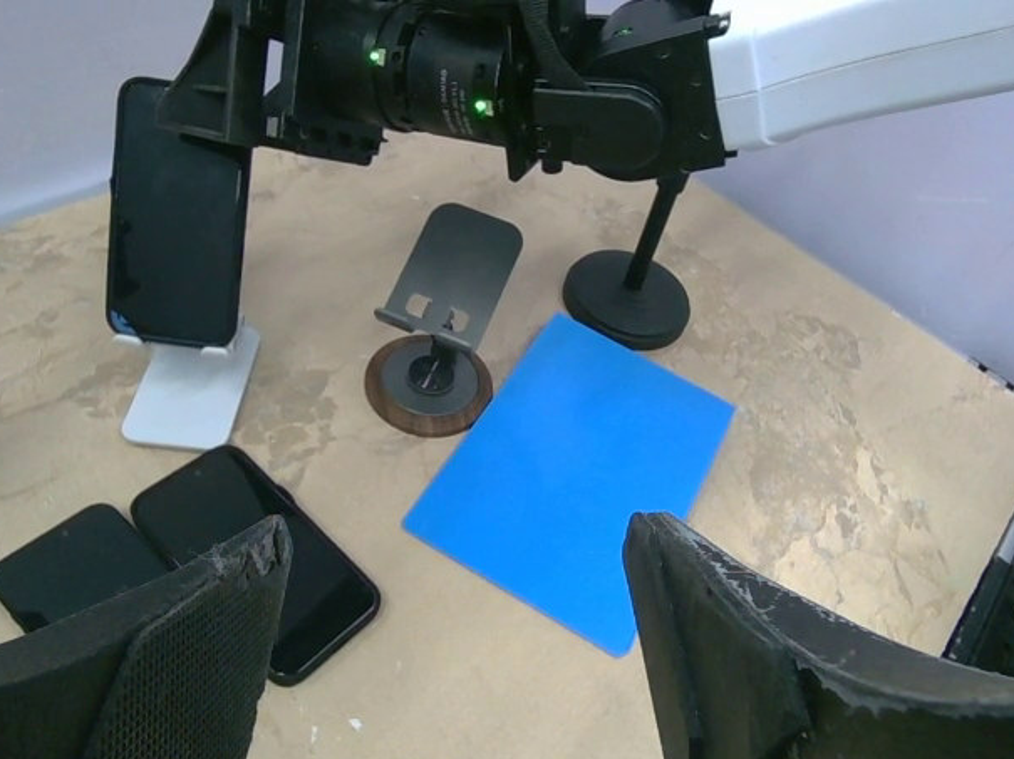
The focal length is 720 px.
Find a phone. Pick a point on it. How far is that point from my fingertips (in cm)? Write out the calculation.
Where the fingertips would meet: pixel (472, 531), depth ≈ 14.8 cm
Phone: pixel (178, 210), depth ≈ 41.7 cm
Ahead = object depth - fingertip depth = 41.7 - 14.8 = 26.9 cm
Right of the fingertips ≈ -18.6 cm
Down from the fingertips ≈ -14.1 cm
Total distance = √(ahead² + right² + down²) = √(26.9² + (-18.6)² + (-14.1)²) = 35.6 cm
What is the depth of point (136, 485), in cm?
44.0
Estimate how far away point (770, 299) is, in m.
0.684
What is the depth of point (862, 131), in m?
0.700
